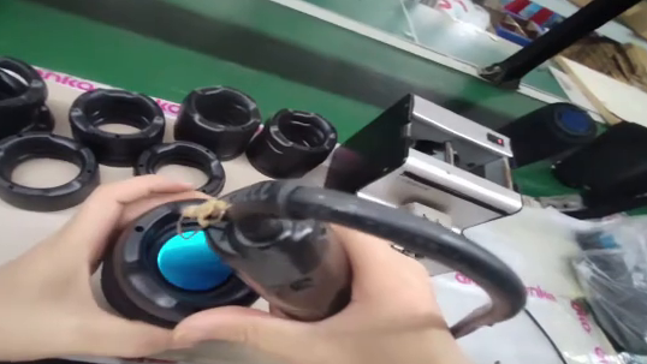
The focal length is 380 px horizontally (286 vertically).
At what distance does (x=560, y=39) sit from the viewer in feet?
2.653

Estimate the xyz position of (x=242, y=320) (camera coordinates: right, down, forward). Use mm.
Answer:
(-34, 76, 151)

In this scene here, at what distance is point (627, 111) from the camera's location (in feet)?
3.807

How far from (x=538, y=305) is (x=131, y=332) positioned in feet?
1.629

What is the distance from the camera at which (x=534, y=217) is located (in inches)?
24.64

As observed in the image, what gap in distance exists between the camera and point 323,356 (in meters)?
0.147

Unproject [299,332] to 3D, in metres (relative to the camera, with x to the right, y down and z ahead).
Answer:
(-0.010, 0.081, 0.151)

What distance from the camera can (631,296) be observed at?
1.699ft

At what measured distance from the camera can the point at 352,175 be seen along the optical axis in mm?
464

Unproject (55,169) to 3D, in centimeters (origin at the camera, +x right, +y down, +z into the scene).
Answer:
(-23.7, -1.5, 30.0)

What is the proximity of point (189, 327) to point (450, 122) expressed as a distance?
1.167 feet

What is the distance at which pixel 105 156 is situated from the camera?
1.055 ft

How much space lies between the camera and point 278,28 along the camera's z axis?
64.8cm

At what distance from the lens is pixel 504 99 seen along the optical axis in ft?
3.135

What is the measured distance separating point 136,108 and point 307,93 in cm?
26.7
